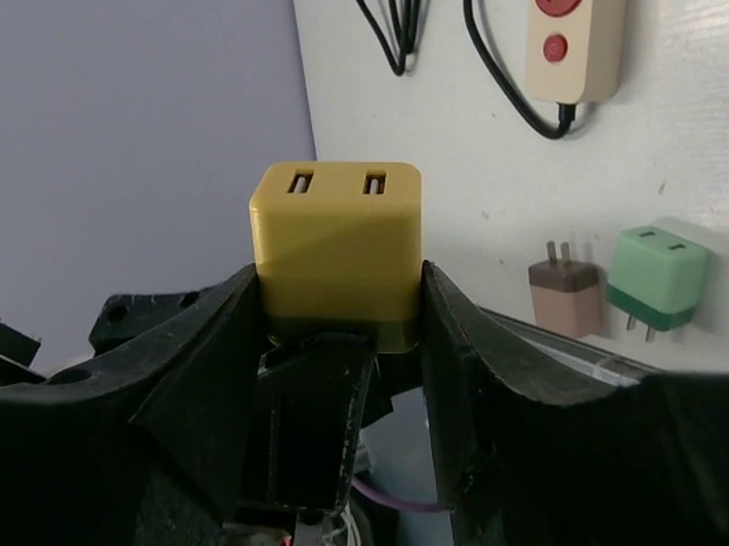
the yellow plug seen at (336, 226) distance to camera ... 125 mm
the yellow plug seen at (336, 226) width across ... 40 mm
